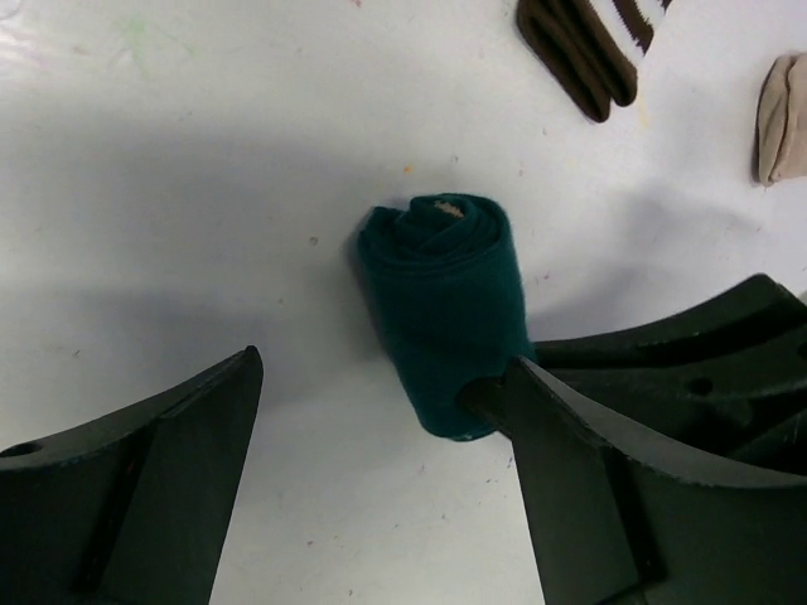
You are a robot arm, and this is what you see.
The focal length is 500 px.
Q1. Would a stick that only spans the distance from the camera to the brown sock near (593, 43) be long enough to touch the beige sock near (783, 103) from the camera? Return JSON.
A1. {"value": "no"}

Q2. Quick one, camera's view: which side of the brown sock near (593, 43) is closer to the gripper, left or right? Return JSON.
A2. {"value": "left"}

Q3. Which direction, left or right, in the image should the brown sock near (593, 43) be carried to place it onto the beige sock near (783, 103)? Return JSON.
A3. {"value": "right"}

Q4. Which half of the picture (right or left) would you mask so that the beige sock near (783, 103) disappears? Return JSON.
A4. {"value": "right"}

